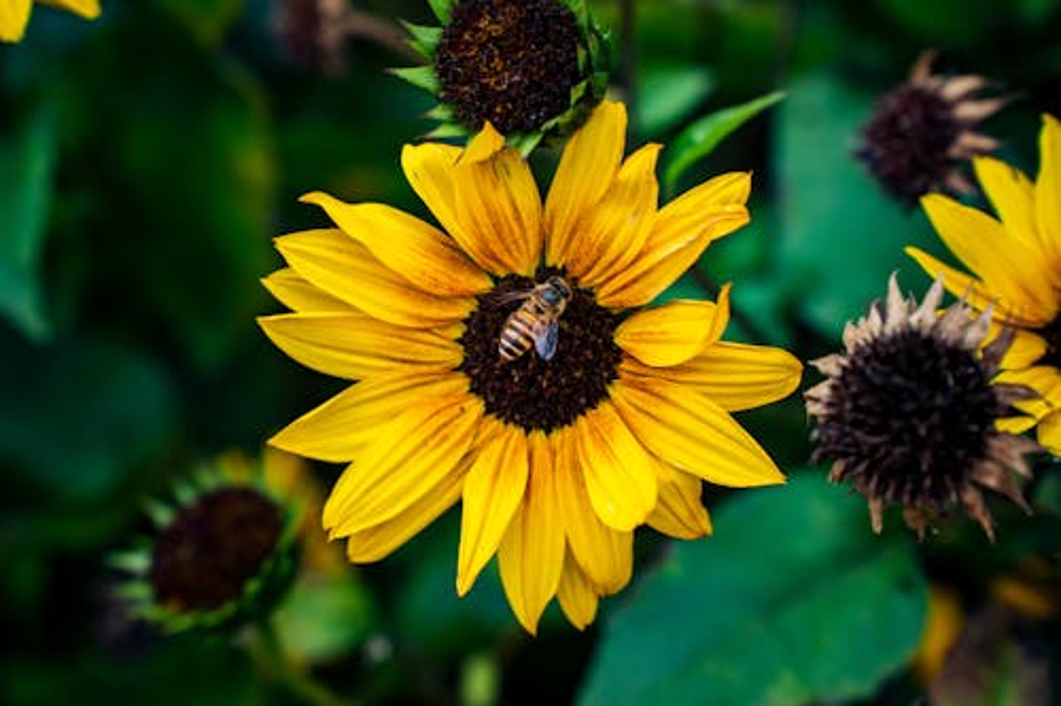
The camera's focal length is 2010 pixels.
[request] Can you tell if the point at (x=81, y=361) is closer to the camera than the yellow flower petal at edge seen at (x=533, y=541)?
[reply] no
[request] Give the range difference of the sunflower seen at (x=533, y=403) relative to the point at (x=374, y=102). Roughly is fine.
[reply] about -143 millimetres
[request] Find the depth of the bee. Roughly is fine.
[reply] about 282 millimetres
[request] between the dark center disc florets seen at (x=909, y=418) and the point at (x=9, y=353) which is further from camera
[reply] the point at (x=9, y=353)
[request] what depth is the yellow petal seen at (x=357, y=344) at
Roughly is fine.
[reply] about 287 millimetres
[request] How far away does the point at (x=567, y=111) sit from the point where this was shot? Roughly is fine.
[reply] about 278 millimetres
